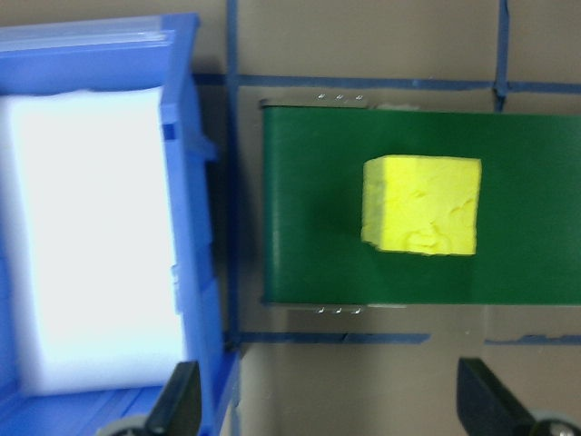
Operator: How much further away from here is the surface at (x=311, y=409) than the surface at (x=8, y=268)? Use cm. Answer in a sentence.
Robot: Behind the surface at (x=8, y=268), at a greater camera distance, sits the surface at (x=311, y=409), by 7 centimetres.
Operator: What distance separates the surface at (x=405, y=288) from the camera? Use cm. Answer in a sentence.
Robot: The surface at (x=405, y=288) is at a depth of 39 centimetres.
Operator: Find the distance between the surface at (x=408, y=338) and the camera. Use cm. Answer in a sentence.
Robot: The surface at (x=408, y=338) appears at a camera distance of 45 centimetres.
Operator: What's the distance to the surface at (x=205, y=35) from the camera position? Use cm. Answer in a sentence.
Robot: The distance between the lens and the surface at (x=205, y=35) is 42 centimetres.
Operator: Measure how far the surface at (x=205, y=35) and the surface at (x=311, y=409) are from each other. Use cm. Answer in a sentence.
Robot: The surface at (x=311, y=409) lies at a distance from the surface at (x=205, y=35) of about 41 centimetres.
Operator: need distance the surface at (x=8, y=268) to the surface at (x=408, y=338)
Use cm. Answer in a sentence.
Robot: The distance from the surface at (x=8, y=268) to the surface at (x=408, y=338) is 41 centimetres.
